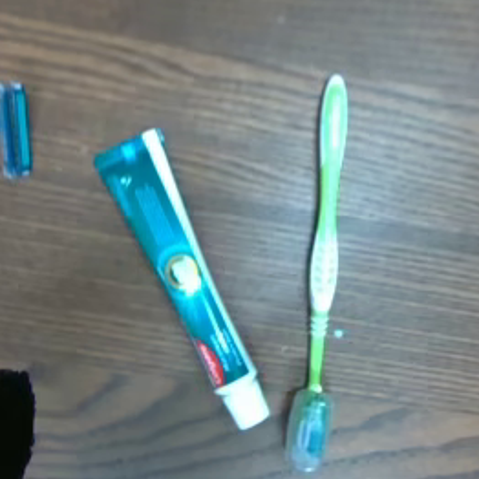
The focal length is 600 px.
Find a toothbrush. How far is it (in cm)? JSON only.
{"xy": [308, 428], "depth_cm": 27.7}
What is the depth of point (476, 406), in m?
0.304
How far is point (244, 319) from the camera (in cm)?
29.0
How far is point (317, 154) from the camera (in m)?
0.302
